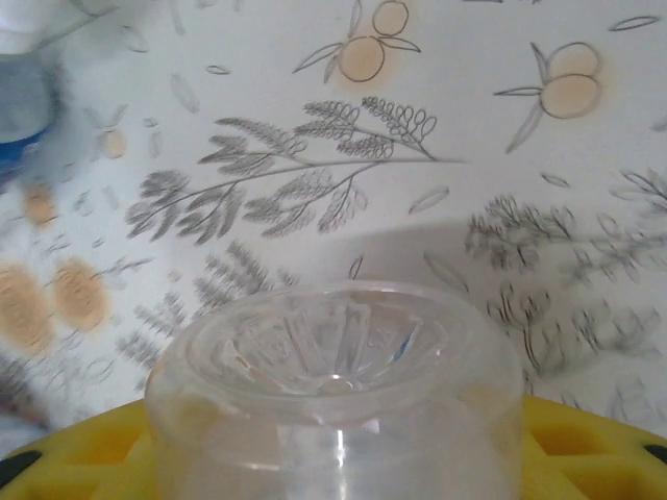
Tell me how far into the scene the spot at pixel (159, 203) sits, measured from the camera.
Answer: 0.133 meters.
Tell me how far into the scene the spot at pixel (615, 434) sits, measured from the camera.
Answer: 0.065 meters.
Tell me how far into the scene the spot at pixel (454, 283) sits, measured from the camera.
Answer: 0.103 meters.
